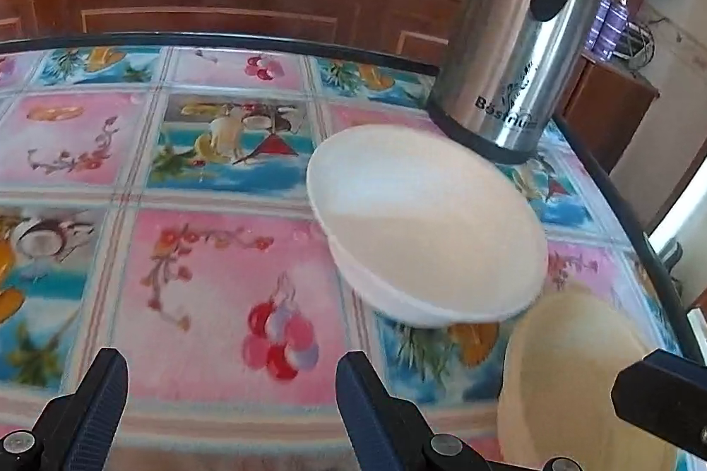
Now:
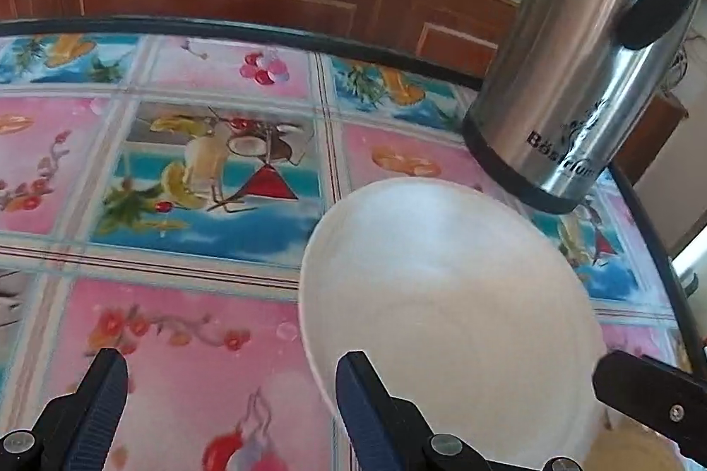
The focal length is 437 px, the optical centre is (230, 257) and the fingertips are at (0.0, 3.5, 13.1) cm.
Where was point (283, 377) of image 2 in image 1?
[302, 265]
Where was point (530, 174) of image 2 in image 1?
[484, 133]
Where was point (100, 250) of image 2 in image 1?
[155, 192]
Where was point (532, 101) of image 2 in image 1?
[478, 73]
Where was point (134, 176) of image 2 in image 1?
[173, 144]
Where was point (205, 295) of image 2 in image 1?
[238, 215]
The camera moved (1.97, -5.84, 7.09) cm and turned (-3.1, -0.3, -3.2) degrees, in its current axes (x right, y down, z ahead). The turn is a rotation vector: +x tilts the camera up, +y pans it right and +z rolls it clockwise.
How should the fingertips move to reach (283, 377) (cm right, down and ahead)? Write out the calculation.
Same point in image 1: (302, 265)
Lens distortion: small
Corrected for the turn = (302, 265) rotated by (3.1, 0.3, 3.2) degrees = (304, 245)
Parallax in y = 245 - 377 = -132 px
Pixels from centre = 245 - 257 = -12 px
Depth = (focal length * move down - pixels from centre * move ahead) / parallax = (437 * (-5.84) - (-12) * 7.09) / (-132) = (-2552.08 - (-85.08)) / (-132) = -2467 / (-132) = 18.7 cm
Right of the camera: about 2.4 cm
Down from the camera: about 5.3 cm
From the fingertips = (right, down, depth) - fingertips = (2.4, 5.3, 18.7) - (0.0, 3.5, 13.1) = (2.4, 1.8, 5.6) cm
Between the fingers? no
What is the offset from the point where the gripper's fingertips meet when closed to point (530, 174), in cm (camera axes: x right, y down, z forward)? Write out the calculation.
Same point in image 1: (484, 133)
Lens distortion: too large to triangulate
Depth by eye: about 25.4 cm
Right of the camera: about 21.4 cm
Down from the camera: about -5.9 cm
From the fingertips = (right, down, depth) - fingertips = (21.4, -5.9, 25.4) - (0.0, 3.5, 13.1) = (21.4, -9.4, 12.3) cm
Between the fingers? no
